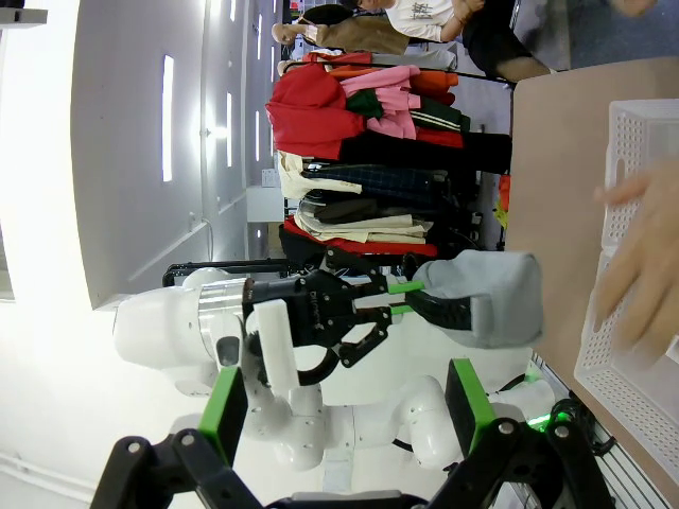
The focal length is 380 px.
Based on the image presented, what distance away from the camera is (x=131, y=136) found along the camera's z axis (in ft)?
7.257

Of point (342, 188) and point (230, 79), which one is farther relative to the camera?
point (230, 79)

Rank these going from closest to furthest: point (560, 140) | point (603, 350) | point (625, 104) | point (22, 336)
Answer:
1. point (625, 104)
2. point (603, 350)
3. point (560, 140)
4. point (22, 336)

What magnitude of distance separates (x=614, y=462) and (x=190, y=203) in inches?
143.65

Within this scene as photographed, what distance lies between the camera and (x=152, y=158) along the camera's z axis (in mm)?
2572

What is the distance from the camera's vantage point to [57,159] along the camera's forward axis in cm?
156.7

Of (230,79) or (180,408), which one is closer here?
(180,408)

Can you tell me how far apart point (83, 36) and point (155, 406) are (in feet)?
6.991

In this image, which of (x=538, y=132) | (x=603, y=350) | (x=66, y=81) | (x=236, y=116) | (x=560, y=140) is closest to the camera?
(x=603, y=350)

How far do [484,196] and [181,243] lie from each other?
2582 millimetres

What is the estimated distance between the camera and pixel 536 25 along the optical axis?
1795mm

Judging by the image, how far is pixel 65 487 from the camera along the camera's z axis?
2.099 meters

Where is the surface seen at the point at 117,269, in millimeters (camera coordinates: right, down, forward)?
(-1382, 55, 2108)

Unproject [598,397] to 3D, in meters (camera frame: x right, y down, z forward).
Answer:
(0.382, 0.202, 0.457)

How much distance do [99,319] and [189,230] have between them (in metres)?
1.768

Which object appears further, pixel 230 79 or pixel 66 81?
pixel 230 79

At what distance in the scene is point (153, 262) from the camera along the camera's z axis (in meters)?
2.653

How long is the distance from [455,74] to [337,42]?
1.213 meters

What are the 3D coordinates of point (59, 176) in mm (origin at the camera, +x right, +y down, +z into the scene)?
(-1460, -439, 1592)

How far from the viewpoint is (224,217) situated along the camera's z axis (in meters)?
4.510

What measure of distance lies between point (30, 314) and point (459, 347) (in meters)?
2.547

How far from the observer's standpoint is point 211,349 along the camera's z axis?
37.0 cm

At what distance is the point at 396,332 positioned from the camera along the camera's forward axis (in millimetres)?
1964
